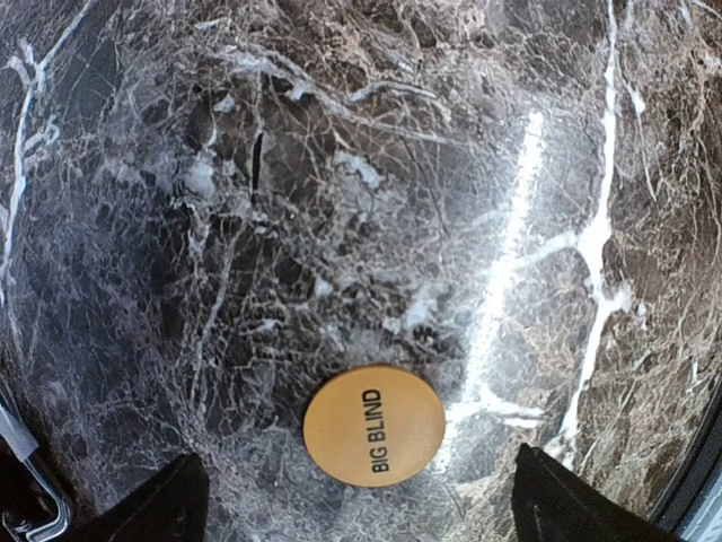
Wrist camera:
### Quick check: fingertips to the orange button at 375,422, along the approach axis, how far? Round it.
About 3 centimeters

